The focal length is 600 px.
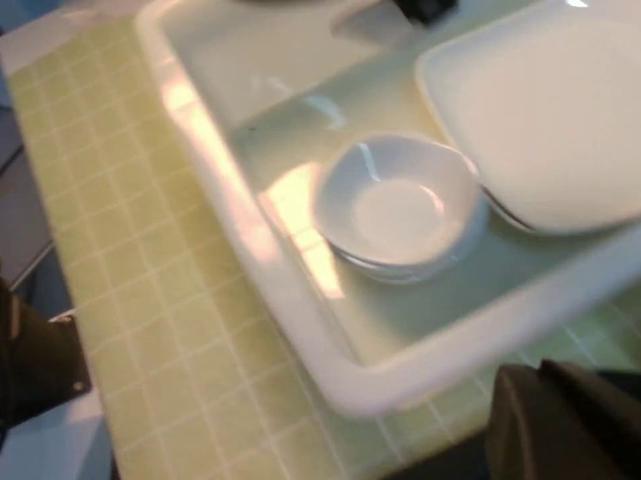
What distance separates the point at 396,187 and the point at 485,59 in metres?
0.17

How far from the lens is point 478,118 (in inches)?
21.72

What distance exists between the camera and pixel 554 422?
9.0 cm

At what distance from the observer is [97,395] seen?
0.51m

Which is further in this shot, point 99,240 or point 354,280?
point 99,240

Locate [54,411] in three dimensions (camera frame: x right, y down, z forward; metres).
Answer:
(-0.228, 0.147, 0.516)

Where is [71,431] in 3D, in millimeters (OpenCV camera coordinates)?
(-208, 160, 503)

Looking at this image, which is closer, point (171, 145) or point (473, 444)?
point (473, 444)

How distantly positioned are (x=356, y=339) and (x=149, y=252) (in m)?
0.22

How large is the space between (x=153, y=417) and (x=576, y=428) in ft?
1.46

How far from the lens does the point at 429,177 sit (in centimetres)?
50.6

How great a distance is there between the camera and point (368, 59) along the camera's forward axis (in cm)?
63.8

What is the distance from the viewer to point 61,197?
63.7cm

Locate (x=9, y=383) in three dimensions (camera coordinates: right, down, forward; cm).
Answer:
(-23.6, 10.8, 45.6)

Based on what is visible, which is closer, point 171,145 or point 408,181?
point 408,181

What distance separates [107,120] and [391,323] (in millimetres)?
414

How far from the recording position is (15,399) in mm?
478

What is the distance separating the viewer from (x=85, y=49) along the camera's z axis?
770 mm

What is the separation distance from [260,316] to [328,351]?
19.0 centimetres

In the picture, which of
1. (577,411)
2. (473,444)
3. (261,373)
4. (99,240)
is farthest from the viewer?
(99,240)

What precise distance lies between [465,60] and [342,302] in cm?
26.7

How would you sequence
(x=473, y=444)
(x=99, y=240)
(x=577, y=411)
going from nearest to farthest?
(x=577, y=411)
(x=473, y=444)
(x=99, y=240)

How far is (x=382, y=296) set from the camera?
498 mm
